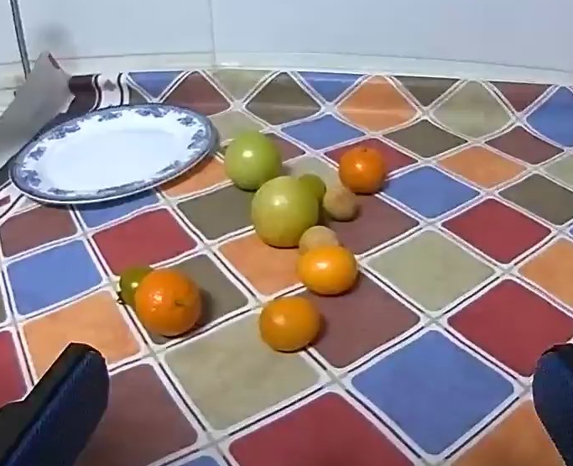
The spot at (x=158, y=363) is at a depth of 297 mm.
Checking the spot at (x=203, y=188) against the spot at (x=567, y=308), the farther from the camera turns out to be the spot at (x=203, y=188).
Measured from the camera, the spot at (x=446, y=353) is 293 mm away.
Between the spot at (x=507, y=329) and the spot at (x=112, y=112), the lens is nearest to the spot at (x=507, y=329).
